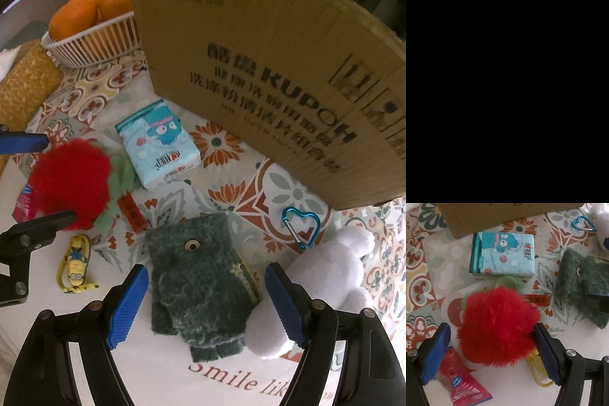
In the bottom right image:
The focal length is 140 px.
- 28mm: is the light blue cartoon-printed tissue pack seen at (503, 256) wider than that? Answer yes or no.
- Yes.
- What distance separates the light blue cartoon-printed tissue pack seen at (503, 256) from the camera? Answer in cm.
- 14.7cm.
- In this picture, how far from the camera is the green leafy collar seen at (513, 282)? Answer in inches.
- 5.7in.
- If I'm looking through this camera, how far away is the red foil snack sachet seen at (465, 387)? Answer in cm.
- 12.0cm.
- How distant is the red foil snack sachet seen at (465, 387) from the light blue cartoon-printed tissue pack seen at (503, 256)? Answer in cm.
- 14.6cm.
